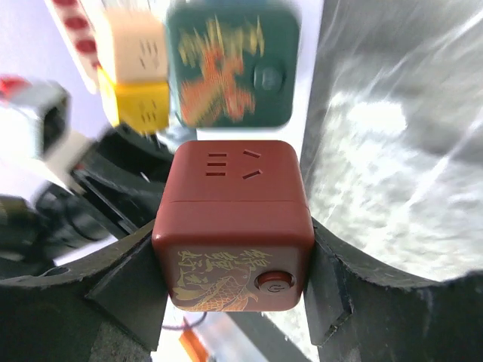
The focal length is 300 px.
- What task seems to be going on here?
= The gripper seems to be picking up or placing a block near other colourful blocks.
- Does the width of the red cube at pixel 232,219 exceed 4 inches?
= nope
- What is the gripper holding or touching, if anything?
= It appears to be holding a glossy dark red block with rounded edges.
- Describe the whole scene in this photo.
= A glossy dark red block sits front and centre between dark gripper fingers, with slot-like marks on its top. Behind it are a green block with an orange pattern and a yellow and pale block, beside a shiny grey surface. The left side is blurry, with black shapes against a pale purple background.
